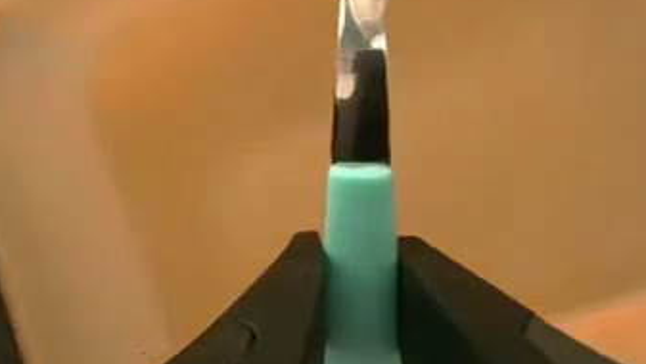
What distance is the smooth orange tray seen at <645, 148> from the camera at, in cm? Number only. 20.9
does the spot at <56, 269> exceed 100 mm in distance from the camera Yes
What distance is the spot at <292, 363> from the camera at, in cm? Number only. 6.4
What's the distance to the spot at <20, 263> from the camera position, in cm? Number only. 22.9
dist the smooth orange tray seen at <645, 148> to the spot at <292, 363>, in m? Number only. 0.184
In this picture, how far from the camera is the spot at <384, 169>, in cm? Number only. 9.6
